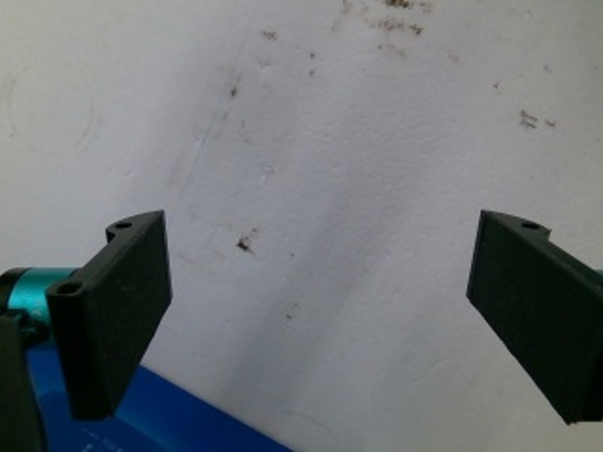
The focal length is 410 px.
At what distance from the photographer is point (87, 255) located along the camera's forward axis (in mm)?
217

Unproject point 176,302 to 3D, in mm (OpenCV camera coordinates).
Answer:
(-67, 41, 214)

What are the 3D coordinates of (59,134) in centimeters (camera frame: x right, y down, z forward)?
(-13.0, -4.9, 21.2)

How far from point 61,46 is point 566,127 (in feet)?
0.821

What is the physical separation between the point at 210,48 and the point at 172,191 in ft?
0.242

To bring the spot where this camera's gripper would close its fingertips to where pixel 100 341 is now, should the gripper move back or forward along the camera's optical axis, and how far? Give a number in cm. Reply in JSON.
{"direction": "back", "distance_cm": 4.5}

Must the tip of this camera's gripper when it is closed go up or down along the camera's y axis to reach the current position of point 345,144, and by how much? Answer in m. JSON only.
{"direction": "up", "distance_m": 0.047}

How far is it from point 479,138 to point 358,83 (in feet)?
0.200

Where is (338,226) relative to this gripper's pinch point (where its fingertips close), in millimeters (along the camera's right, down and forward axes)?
(13, -7, 88)

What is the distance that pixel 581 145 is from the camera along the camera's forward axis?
0.187 meters

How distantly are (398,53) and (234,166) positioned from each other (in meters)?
0.094

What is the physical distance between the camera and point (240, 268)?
0.209 meters

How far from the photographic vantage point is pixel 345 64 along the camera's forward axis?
0.194 m

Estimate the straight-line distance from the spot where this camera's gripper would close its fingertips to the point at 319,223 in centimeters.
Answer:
8.9

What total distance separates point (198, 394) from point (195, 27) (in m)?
0.190

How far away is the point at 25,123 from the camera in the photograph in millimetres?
214

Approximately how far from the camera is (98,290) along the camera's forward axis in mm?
69

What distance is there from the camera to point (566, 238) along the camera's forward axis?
0.192 metres

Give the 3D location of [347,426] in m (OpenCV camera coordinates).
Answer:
(0.024, 0.104, 0.211)

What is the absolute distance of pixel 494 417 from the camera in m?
0.203

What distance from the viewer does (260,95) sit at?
19.9cm

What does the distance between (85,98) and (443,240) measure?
195mm
